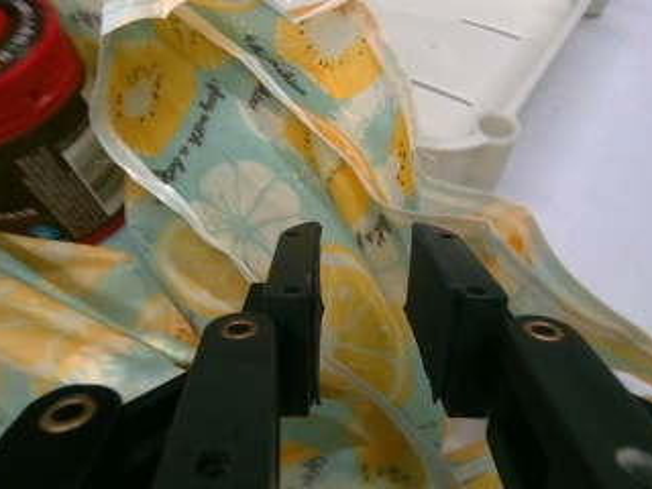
**Tell me by how much the spot at pixel <15, 369> is farther from the camera than the spot at pixel <471, 369>.
[A] 4 centimetres [B] 7 centimetres [C] 15 centimetres**
[A] 4 centimetres

**Give me the depth of the spot at pixel <153, 133>.
[A] 48 centimetres [B] 13 centimetres [C] 25 centimetres**
[B] 13 centimetres

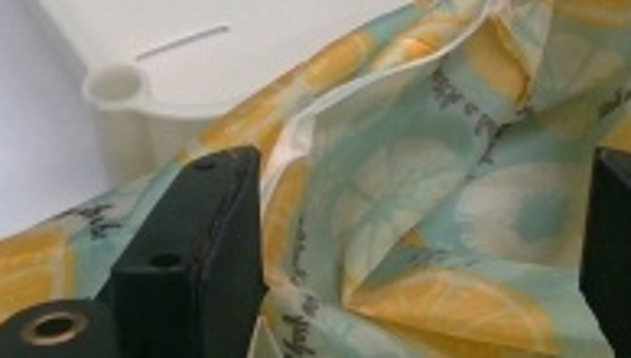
**Tell me by how much the spot at pixel <50, 17> is farther from the camera than the spot at pixel <469, 118>. Round it.**
3 centimetres

**Give me the depth of the spot at pixel <333, 196>.
[A] 15 centimetres [B] 42 centimetres [C] 25 centimetres**
[A] 15 centimetres

